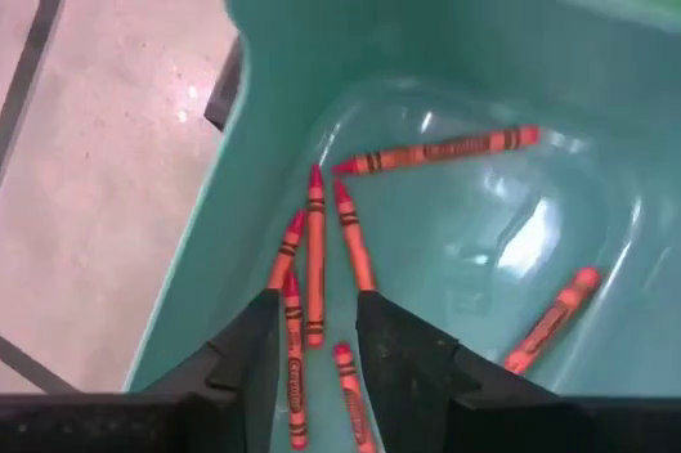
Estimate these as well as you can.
**If the column index for the red crayon at 287,249 were accidentally copied from the orange-red crayon at 516,137, would it be too small or too large, with columns numbered left to right?**
too large

**After rotating this photo by 180 degrees, is the orange-red crayon at 516,137 to the right or left of the red crayon at 287,249?**
left

